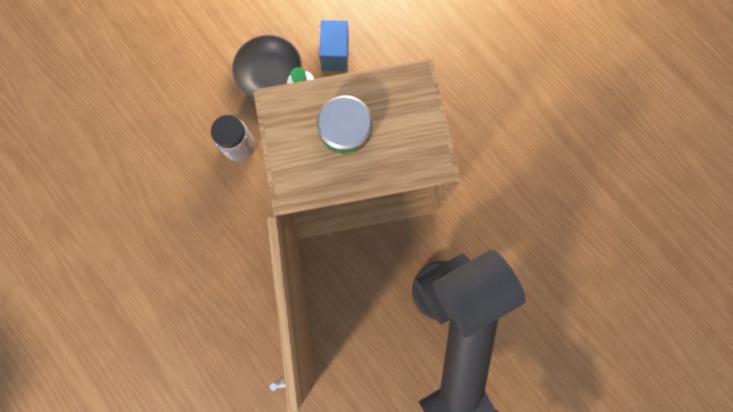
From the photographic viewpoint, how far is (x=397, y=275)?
42.23 inches

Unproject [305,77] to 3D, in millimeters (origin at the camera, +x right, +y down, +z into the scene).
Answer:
(-116, -246, 1012)

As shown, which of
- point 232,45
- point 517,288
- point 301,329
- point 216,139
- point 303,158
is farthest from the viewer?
point 232,45

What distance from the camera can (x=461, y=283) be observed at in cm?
72.3

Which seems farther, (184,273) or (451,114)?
(451,114)

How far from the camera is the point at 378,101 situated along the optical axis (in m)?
0.85

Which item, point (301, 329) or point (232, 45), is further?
point (232, 45)

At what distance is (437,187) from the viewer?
995 mm

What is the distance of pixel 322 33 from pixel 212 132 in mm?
307

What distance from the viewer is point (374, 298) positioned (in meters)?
1.06

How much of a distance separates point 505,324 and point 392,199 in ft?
1.11

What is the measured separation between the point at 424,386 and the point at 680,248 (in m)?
0.59

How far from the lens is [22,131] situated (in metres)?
1.13

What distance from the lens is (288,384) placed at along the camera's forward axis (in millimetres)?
763

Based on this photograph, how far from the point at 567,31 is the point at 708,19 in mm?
319

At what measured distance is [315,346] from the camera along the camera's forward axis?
1045 mm

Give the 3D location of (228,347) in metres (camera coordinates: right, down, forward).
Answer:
(-0.271, 0.278, 1.044)

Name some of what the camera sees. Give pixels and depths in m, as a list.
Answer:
- bowl [264,63]: 1.155 m
- jar [232,137]: 1.018 m
- can [344,124]: 0.801 m
- block [334,45]: 1.092 m
